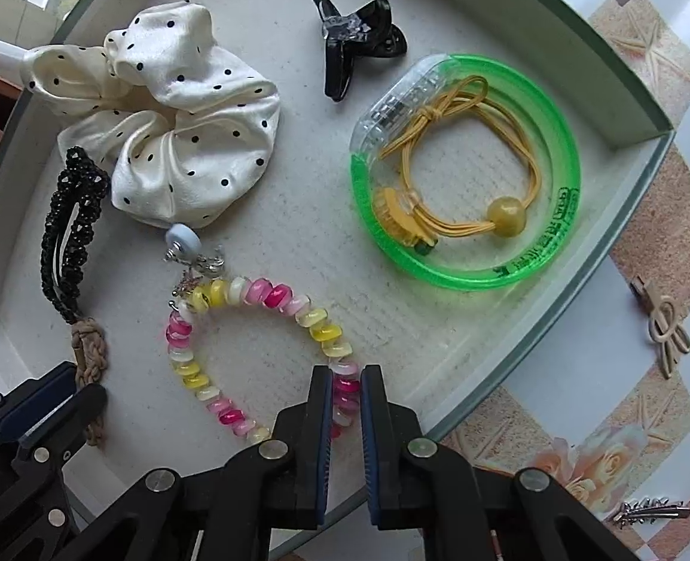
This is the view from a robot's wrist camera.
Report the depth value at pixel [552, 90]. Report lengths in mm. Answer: 108 millimeters.
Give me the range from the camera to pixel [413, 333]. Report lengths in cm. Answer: 12.6 centimeters.
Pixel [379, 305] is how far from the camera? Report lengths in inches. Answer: 4.9 inches.
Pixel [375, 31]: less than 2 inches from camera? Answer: No.
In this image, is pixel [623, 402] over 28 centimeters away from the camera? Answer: No.
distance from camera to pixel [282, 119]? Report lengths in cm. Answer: 12.0 centimeters.
